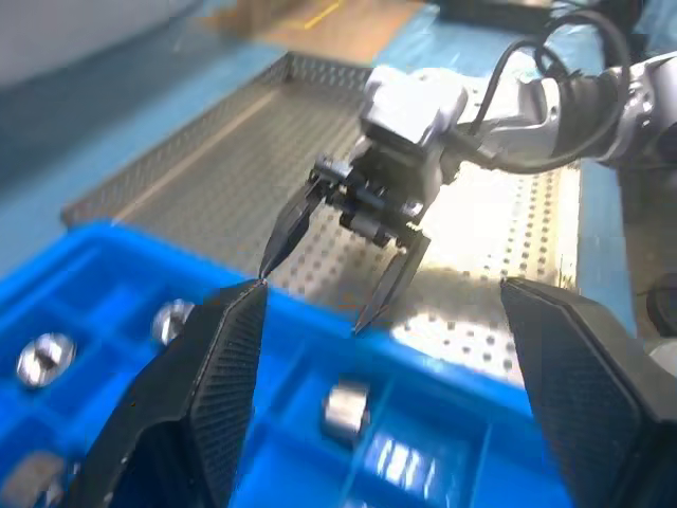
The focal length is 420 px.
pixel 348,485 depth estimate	202mm
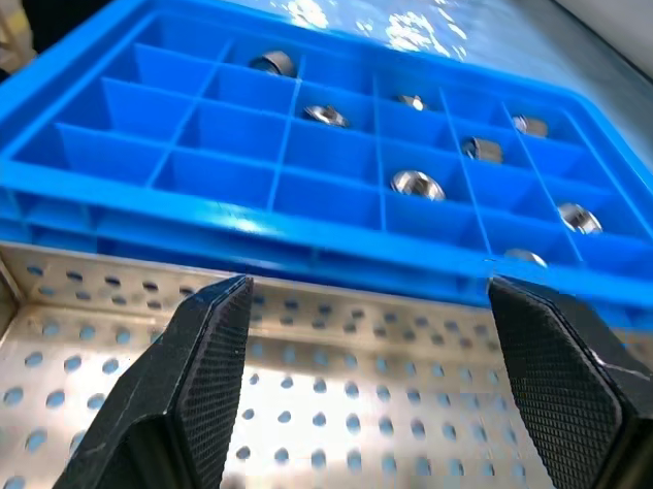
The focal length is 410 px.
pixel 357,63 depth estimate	311mm
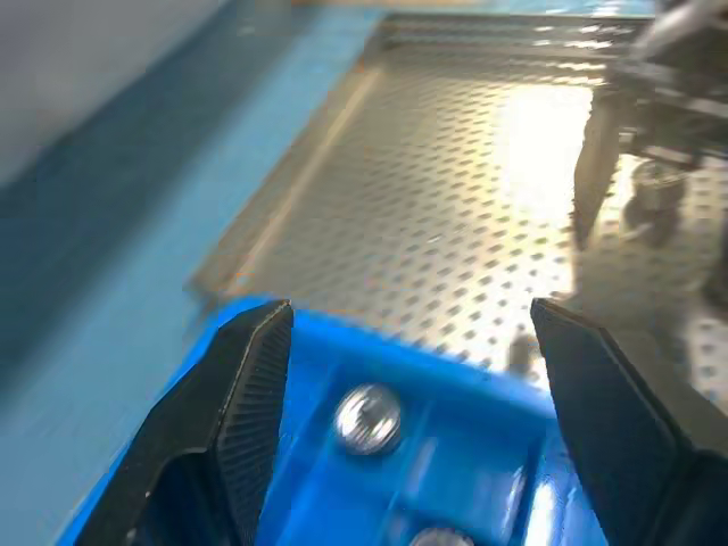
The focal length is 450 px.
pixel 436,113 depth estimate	434mm
